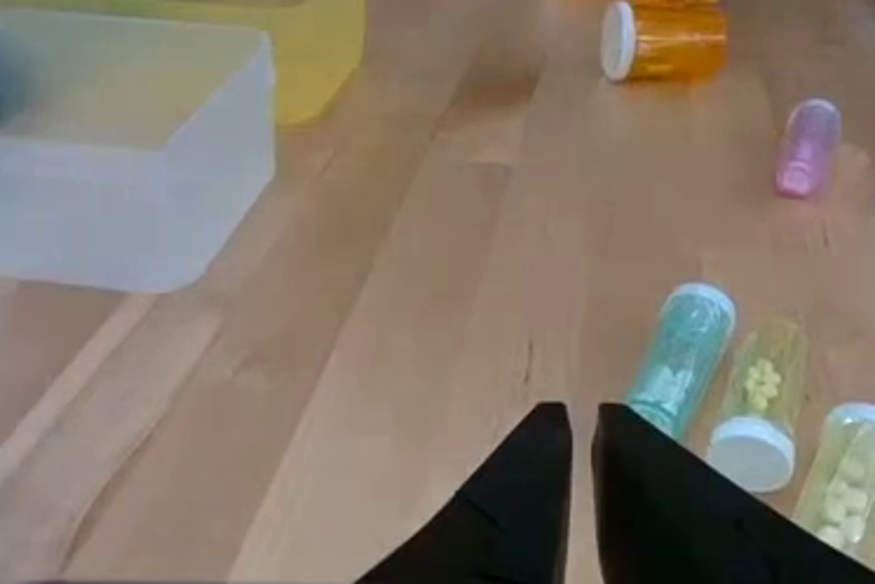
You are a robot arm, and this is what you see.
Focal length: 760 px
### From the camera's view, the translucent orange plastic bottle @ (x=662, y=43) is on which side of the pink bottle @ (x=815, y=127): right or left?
left

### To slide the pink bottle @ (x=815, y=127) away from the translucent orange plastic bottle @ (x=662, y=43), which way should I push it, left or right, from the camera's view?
right

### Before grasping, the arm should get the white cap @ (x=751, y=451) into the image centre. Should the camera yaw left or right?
right

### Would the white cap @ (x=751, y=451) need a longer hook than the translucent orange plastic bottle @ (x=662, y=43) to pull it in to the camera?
no

